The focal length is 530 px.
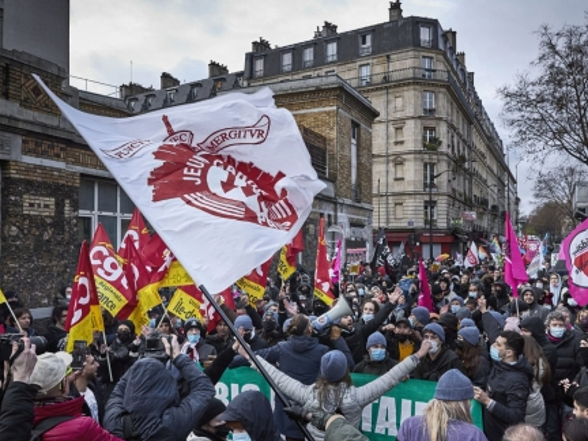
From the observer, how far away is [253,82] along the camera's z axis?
5811 centimetres

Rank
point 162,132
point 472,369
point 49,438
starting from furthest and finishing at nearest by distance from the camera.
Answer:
point 472,369 → point 162,132 → point 49,438

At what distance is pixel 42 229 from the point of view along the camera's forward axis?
1025cm

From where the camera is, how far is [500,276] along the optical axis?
51.1 feet

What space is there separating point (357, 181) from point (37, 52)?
60.0 ft

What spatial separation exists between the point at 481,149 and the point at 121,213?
6927 centimetres

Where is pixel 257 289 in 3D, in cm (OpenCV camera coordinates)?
(-48, 93, 722)

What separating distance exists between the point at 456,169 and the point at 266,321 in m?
50.7

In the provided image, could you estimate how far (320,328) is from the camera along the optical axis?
5935 millimetres

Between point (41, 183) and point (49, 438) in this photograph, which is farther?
point (41, 183)

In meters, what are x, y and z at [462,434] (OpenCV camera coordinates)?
(1.02, 1.30, 3.14)

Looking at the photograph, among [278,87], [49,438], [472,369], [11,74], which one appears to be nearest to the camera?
[49,438]

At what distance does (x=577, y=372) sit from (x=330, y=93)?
75.0 feet

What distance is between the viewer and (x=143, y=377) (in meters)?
3.19

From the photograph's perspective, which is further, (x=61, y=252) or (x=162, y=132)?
(x=61, y=252)

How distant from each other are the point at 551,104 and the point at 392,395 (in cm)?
2295

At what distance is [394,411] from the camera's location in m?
4.86

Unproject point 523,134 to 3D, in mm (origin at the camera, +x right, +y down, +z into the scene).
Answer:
(11176, -4213, 25418)

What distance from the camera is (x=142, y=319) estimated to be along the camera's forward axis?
7.26 meters

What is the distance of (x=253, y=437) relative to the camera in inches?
117

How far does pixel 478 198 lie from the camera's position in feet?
222

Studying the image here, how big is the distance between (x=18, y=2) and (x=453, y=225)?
43.4 metres

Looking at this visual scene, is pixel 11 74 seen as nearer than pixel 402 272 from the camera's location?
Yes
